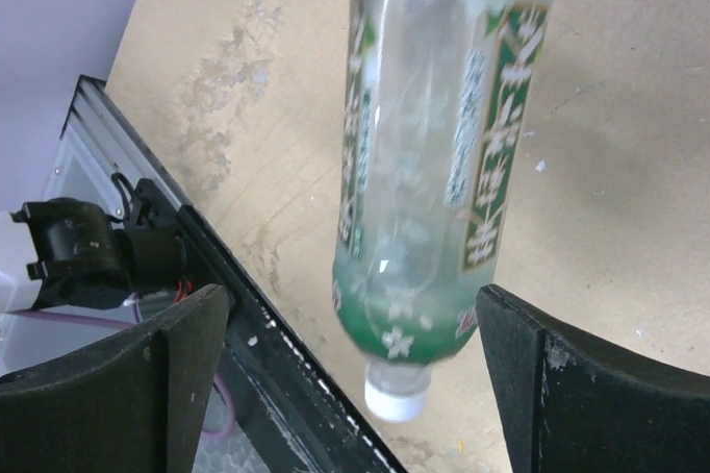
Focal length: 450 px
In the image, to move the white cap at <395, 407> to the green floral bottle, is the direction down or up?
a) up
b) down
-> a) up
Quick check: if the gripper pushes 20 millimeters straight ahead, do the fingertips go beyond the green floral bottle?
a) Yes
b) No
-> b) No
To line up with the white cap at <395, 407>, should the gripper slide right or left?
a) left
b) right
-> b) right
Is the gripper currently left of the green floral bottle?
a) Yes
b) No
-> a) Yes
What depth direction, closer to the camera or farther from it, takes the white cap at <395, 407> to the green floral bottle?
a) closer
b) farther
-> a) closer
